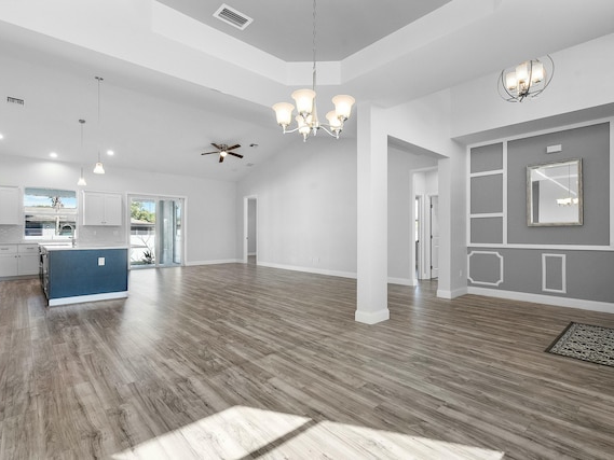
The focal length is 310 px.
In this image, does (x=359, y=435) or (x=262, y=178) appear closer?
(x=359, y=435)

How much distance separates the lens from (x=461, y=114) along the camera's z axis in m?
5.18

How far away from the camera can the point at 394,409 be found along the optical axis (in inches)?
77.0

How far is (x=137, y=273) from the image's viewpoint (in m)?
8.50

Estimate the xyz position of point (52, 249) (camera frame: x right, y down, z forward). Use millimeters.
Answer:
(-3982, 305, 4879)

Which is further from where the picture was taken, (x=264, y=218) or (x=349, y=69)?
(x=264, y=218)

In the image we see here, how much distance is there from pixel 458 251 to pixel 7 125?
9.11 metres

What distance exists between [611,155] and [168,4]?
581cm

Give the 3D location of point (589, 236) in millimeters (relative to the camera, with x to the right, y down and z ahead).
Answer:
(4138, 96, 4428)

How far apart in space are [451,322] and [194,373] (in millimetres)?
3033

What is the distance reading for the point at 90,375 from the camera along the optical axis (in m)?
2.46

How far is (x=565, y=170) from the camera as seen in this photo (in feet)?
15.2

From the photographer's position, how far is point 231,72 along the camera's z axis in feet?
11.3

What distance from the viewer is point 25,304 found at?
490cm

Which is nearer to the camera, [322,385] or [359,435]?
[359,435]

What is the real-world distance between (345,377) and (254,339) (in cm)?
122

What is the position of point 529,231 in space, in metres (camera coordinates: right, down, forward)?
(3.64, 0.02, 4.97)

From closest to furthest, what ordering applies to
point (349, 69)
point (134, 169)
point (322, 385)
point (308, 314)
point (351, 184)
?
1. point (322, 385)
2. point (349, 69)
3. point (308, 314)
4. point (351, 184)
5. point (134, 169)

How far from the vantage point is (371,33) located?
3125 mm

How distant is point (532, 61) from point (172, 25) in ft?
13.4

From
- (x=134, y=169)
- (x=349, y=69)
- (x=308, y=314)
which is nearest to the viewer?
(x=349, y=69)

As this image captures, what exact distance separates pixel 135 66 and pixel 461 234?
17.7 feet

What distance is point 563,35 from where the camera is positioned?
253cm
